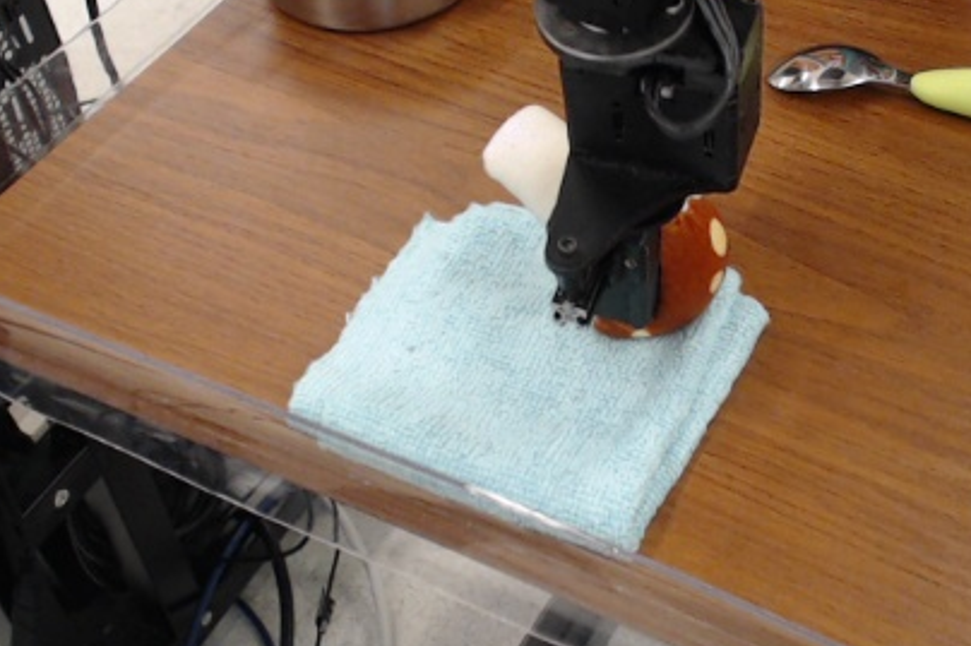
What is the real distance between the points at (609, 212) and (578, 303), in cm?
2.6
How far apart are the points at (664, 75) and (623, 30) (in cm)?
1.5
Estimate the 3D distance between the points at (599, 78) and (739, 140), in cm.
3.9
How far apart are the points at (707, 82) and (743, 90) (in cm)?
1.3
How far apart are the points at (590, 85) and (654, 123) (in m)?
0.019
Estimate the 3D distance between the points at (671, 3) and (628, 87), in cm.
2.3
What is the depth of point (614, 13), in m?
0.348
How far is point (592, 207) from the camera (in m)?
0.380
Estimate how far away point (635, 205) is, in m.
0.380
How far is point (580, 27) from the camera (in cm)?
35.6
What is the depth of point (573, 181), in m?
0.385
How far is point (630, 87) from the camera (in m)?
0.365
